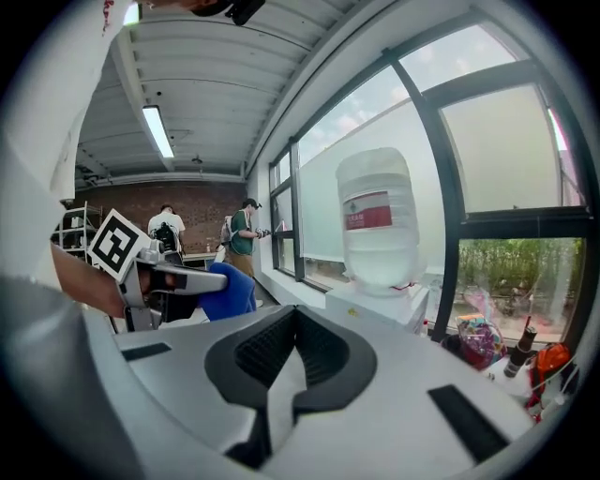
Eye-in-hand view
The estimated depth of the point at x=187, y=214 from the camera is 112.6 in.
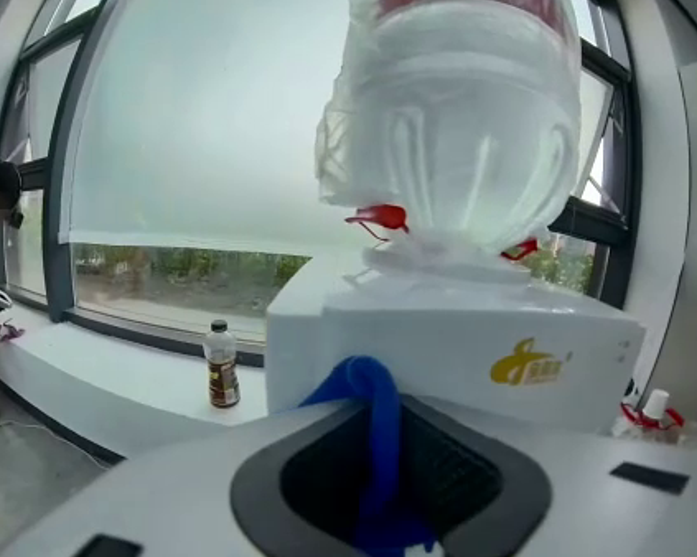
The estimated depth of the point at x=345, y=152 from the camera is 7.3 in.
